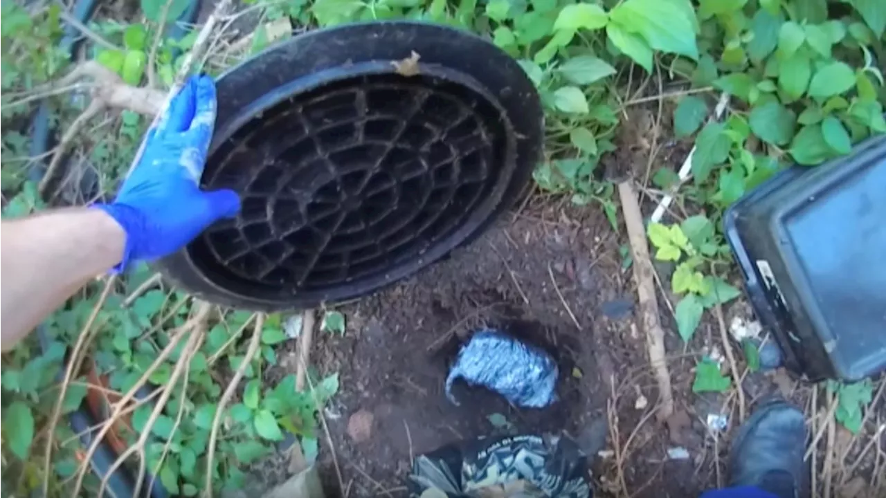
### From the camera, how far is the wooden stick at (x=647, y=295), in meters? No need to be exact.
1.84 m

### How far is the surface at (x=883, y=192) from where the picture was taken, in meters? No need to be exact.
1.70 m

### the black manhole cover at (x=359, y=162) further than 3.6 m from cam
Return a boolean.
false

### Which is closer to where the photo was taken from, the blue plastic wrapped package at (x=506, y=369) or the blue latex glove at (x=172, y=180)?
the blue latex glove

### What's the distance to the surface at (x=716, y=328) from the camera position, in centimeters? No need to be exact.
184 cm

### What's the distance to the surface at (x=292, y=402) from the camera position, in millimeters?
1870 mm

